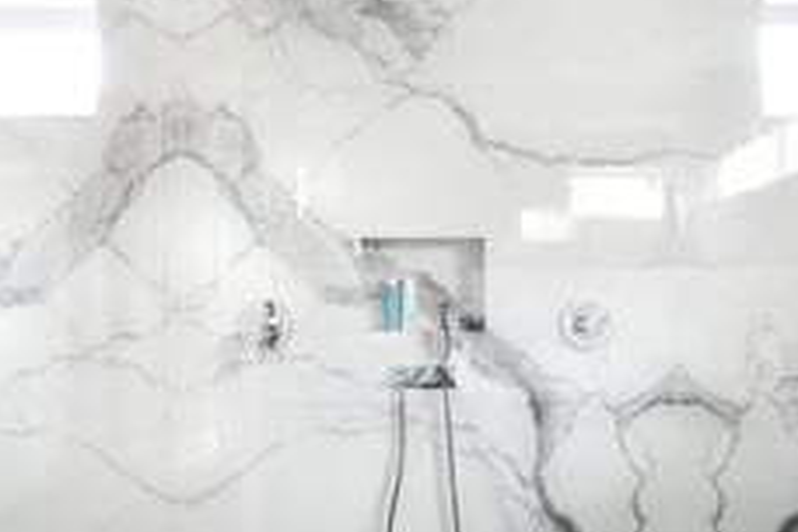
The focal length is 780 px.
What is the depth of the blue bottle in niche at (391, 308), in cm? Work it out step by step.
Opposite edges: (394, 277), (392, 333)
Actual size ~ 14.5 cm
Apparent size = sqrt((394 - 392)**2 + (333 - 277)**2) = 56 px
Distance from the camera = focal length * actual size / apparent size = 780 * 14.5 / 56 = 202.0 cm
